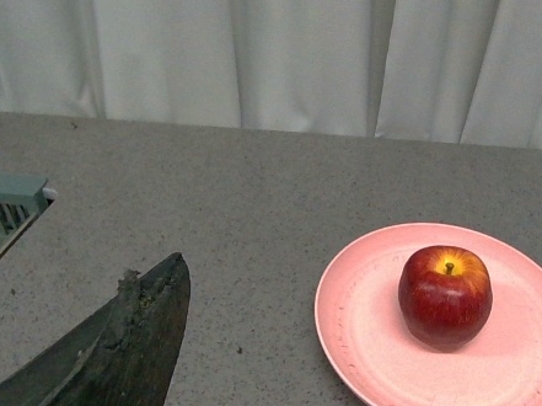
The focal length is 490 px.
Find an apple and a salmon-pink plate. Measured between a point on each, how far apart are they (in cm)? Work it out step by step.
Apple: at (444, 283), depth ~ 38.4 cm
Salmon-pink plate: at (493, 390), depth ~ 38.6 cm
Gap across the image ~ 9.4 cm
Depth gap = 38.6 - 38.4 = 0.2 cm
Straight-line distance = sqrt(gap across the image**2 + depth gap**2) = sqrt(9.4**2 + 0.2**2) = 9.4 cm
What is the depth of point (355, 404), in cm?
37.4
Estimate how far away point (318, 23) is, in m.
0.64
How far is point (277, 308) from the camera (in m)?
0.45
